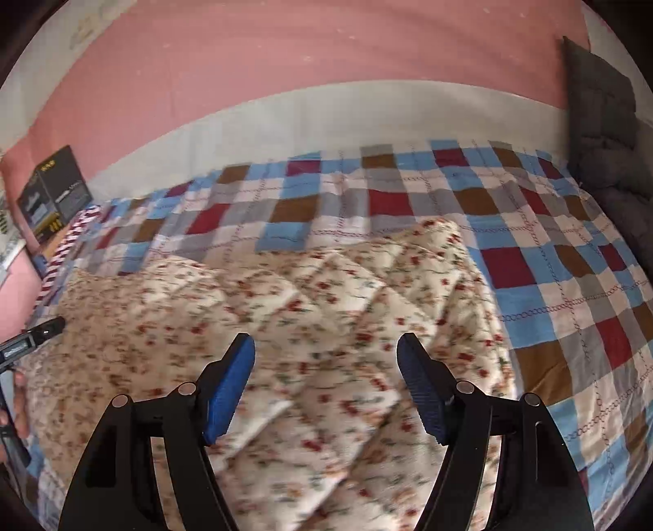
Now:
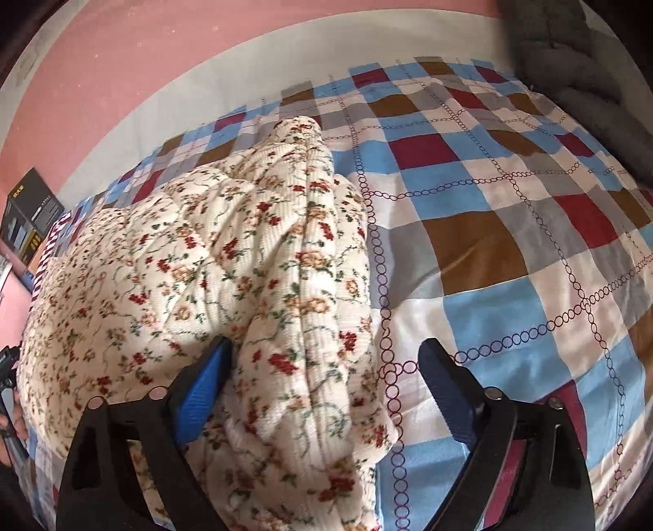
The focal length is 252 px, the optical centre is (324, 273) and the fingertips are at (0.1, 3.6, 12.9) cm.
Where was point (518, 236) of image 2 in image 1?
[571, 365]
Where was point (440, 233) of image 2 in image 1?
[526, 362]
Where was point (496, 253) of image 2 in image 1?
[558, 380]
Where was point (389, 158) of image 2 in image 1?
[483, 271]
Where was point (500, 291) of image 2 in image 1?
[556, 409]
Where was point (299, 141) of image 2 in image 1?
[460, 263]
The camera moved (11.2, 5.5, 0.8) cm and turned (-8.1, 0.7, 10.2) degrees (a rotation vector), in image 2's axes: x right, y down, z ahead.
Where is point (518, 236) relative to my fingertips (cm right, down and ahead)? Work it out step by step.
Match in image 1: (571, 365)
Lens distortion: too large to triangulate
Depth by eye ≈ 15.4 cm
Right of the camera ≈ 15.5 cm
Down from the camera ≈ -3.0 cm
From the fingertips = (right, down, depth) − fingertips = (15.5, -3.0, 15.4) − (0.1, 3.6, 12.9) = (15.4, -6.6, 2.5) cm
Between the fingers? no
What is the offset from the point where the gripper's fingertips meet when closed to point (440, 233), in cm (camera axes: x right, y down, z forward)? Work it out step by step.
Match in image 1: (526, 362)
Lens distortion: too large to triangulate
Depth by eye ≈ 17.5 cm
Right of the camera ≈ 8.9 cm
Down from the camera ≈ -3.1 cm
From the fingertips = (right, down, depth) − fingertips = (8.9, -3.1, 17.5) − (0.1, 3.6, 12.9) = (8.8, -6.7, 4.6) cm
Between the fingers? no
